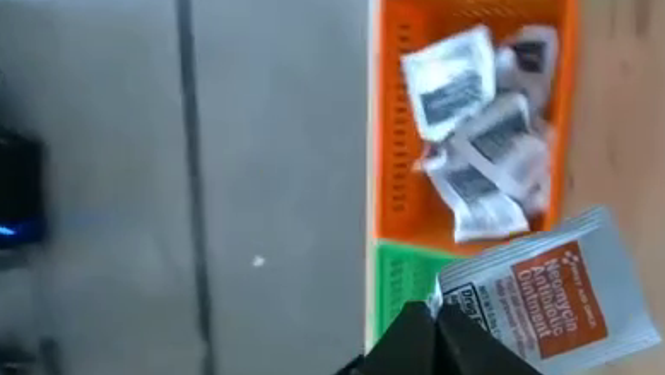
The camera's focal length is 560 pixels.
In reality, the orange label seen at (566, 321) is 14mm wide.
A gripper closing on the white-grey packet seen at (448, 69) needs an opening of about 48mm.
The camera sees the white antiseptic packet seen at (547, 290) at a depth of 109mm.
